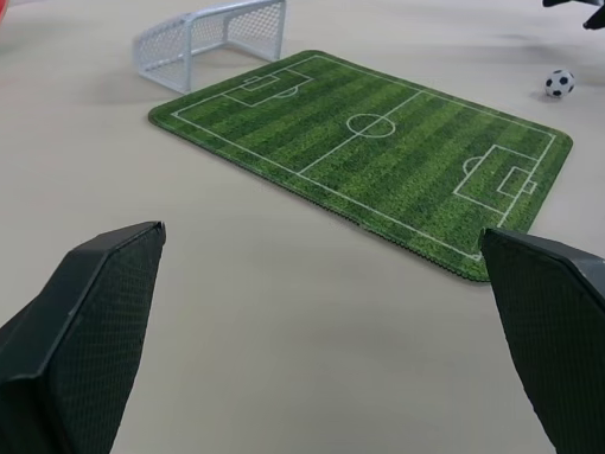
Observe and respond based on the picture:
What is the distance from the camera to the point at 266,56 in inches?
15.73

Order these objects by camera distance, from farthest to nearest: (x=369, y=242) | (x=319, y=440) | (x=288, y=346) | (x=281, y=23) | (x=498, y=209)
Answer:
(x=281, y=23), (x=498, y=209), (x=369, y=242), (x=288, y=346), (x=319, y=440)

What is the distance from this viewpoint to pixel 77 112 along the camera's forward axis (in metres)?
0.295

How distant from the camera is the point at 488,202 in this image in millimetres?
256

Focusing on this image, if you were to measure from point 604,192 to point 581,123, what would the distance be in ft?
0.340

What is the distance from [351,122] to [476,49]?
0.811 ft

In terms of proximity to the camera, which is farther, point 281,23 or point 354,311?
point 281,23

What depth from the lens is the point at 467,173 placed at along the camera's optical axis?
278mm

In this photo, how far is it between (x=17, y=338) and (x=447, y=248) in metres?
0.192

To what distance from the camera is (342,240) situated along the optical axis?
0.221 meters

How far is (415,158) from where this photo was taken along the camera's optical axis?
0.286 metres

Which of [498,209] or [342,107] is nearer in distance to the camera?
[498,209]

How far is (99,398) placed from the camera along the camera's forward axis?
0.227 feet

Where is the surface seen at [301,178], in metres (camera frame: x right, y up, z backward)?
(-0.001, 0.027, -0.256)

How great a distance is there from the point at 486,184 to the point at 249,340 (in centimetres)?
17.3

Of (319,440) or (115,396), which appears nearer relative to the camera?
(115,396)

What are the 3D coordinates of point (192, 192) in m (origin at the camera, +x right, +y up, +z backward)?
(-0.057, 0.018, -0.240)

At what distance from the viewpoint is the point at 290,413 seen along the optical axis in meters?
0.151

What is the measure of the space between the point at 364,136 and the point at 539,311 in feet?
0.757

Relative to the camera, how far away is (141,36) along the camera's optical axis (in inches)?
12.78

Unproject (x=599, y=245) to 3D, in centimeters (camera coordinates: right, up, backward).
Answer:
(15.0, -0.9, -23.7)

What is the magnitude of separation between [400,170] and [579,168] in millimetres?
124

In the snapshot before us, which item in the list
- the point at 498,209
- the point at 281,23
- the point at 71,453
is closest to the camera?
the point at 71,453
